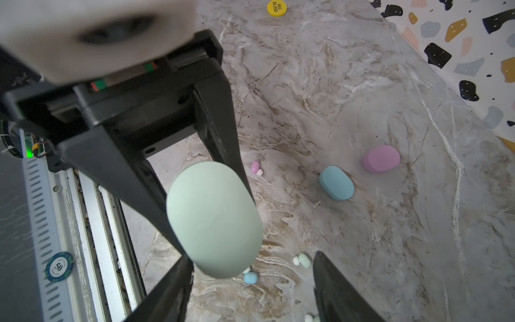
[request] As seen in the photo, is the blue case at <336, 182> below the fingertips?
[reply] No.
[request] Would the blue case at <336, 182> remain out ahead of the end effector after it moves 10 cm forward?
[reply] Yes.
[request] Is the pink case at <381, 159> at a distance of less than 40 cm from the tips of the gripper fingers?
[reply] Yes.
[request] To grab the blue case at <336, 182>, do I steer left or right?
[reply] right
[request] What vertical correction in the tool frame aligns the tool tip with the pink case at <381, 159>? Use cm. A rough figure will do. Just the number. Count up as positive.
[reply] -6
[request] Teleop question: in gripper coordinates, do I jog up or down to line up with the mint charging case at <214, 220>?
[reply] up
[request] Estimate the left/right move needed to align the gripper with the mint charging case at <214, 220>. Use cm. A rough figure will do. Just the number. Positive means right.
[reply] -2
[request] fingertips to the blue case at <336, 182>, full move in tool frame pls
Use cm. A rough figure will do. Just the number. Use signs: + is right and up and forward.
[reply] [14, -8, 20]
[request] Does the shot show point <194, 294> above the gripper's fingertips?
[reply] No.
